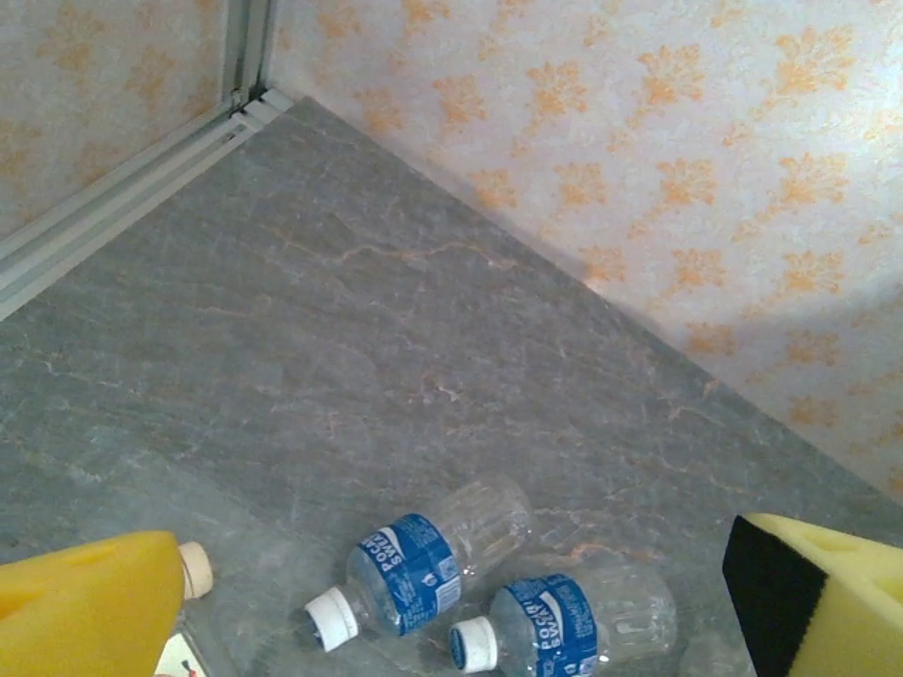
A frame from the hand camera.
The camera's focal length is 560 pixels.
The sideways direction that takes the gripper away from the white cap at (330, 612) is right.
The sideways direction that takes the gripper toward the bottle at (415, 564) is left.
